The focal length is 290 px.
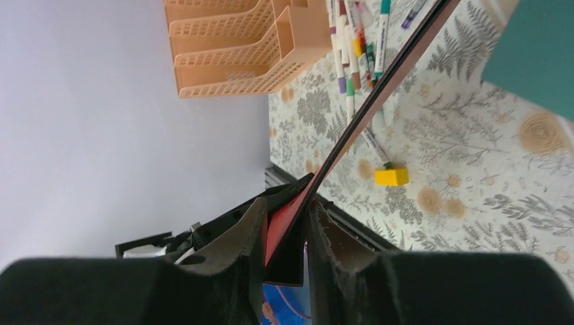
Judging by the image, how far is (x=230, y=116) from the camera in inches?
37.07

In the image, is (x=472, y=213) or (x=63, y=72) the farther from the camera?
(x=63, y=72)

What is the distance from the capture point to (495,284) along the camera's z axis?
0.103 feet

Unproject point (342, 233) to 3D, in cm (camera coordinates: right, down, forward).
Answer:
(1.7, 2.2, 9.4)

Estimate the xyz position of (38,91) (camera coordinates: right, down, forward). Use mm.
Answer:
(-613, -183, 707)

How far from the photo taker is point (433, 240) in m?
0.44

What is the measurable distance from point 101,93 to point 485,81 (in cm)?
85.0

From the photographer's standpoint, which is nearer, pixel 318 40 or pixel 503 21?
pixel 503 21

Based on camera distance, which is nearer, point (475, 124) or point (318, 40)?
point (475, 124)

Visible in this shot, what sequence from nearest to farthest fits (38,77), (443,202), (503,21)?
(503,21) < (443,202) < (38,77)

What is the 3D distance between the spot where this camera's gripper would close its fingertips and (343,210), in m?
0.52

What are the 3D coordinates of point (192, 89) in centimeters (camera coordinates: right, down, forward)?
(-23.6, -18.5, 70.8)

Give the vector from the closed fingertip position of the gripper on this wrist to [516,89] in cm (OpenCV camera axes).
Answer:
(24.4, -10.1, 16.1)

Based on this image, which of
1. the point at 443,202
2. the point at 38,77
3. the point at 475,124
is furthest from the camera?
the point at 38,77

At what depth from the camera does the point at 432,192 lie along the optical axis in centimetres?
43.2

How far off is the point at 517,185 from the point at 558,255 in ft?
0.26

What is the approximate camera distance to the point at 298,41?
1.819 feet

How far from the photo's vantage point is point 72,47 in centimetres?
71.5

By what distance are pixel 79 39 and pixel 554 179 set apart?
0.95m

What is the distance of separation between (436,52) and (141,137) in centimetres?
77.3

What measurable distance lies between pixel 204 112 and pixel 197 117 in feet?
0.09

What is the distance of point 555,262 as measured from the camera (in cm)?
30.6

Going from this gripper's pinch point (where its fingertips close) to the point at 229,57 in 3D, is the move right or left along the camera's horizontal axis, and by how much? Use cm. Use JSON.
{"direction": "left", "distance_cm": 15.7}

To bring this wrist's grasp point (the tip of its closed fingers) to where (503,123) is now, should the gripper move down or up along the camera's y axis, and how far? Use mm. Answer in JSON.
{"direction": "up", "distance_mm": 66}

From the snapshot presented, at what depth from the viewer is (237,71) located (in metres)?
0.83

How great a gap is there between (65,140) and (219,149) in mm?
410

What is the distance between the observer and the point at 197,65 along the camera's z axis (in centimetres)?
76.9
